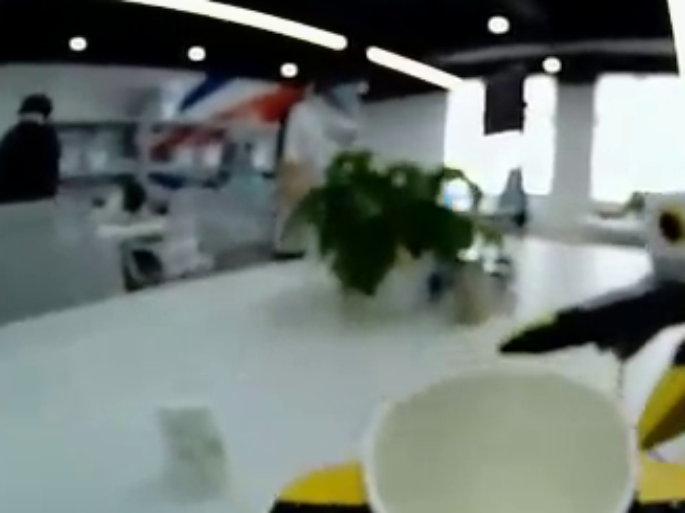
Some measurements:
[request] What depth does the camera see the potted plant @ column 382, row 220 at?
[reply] 74 cm.
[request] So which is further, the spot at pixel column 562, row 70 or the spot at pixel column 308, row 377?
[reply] The spot at pixel column 562, row 70.
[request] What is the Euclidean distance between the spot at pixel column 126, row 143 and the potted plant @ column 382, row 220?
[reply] 494 cm.
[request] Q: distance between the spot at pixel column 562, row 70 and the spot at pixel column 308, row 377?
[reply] 583 cm.
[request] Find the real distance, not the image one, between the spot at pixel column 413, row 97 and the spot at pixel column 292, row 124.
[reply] 556 cm.
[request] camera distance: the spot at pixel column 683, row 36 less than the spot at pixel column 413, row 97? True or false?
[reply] True.
